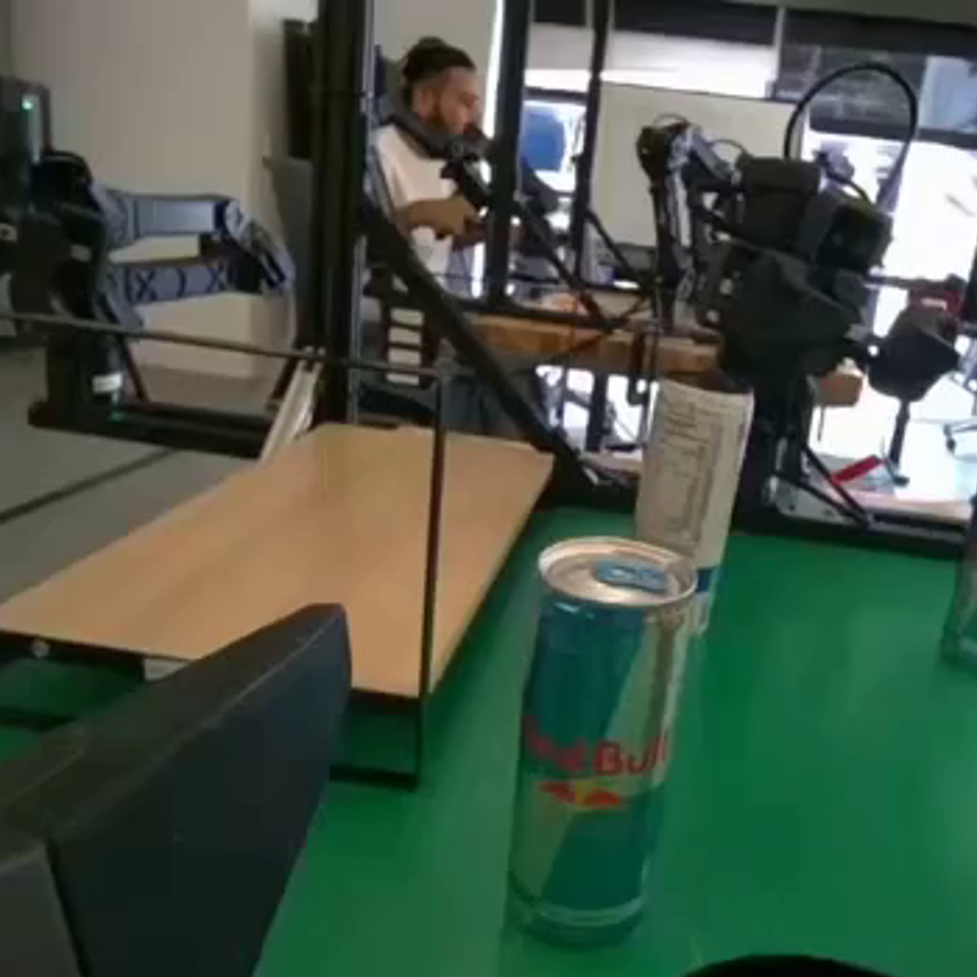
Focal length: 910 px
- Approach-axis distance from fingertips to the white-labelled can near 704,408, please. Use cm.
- Approx. 41.2 cm
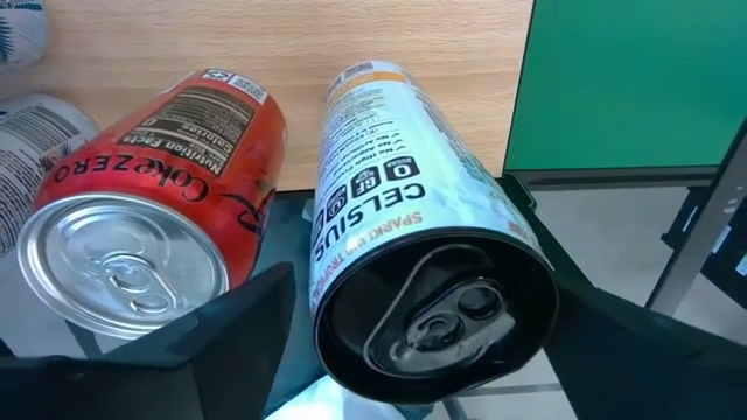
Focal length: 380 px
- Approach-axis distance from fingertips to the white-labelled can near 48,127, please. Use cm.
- Approx. 7.6 cm
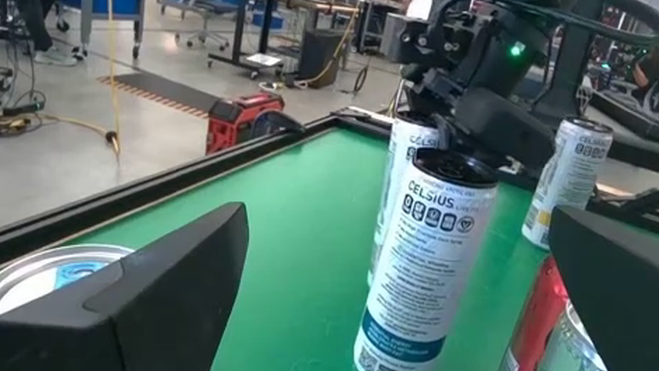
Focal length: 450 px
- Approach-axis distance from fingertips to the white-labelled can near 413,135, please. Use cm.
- Approx. 17.5 cm
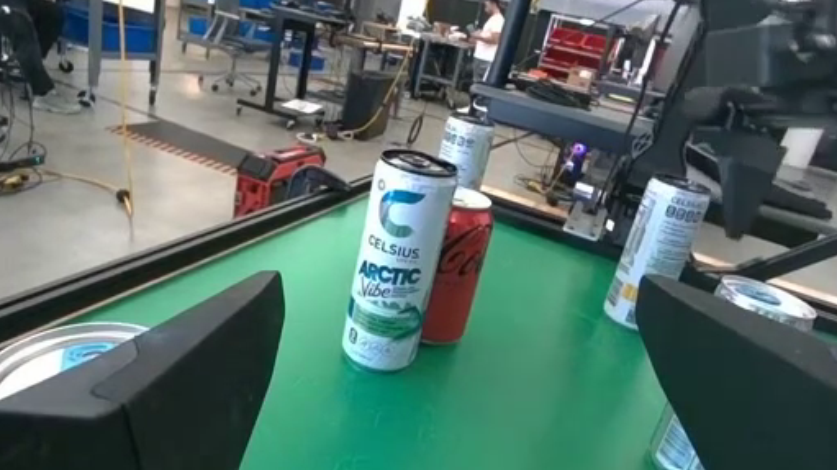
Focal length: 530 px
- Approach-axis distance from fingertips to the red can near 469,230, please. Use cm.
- Approx. 27.2 cm
